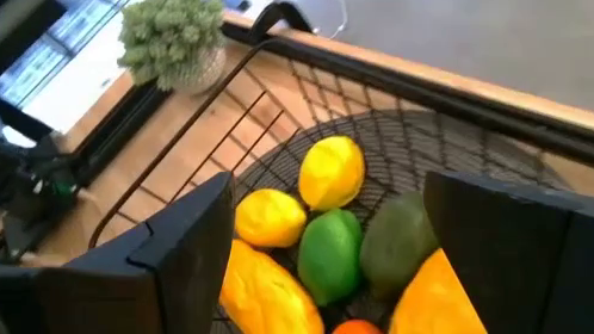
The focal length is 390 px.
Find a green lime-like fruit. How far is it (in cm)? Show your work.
Pixel: (332, 237)
Opposite edges: (328, 303), (331, 210)
Apparent span = √((331 - 328)² + (303 - 210)²) = 93 px
Actual span ≈ 6.7 cm
Distance = focal length · actual span / apparent span = 390 · 6.7 / 93 = 28.1 cm
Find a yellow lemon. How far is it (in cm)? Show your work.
Pixel: (332, 171)
Opposite edges: (299, 173), (364, 173)
Apparent span = 364 - 299 = 65 px
Actual span ≈ 5.6 cm
Distance = focal length · actual span / apparent span = 390 · 5.6 / 65 = 33.6 cm
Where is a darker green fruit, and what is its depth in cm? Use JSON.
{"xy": [398, 242], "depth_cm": 26.2}
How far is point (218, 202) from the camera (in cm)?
8.9
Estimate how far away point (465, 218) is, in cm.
8.6
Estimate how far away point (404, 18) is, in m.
1.74
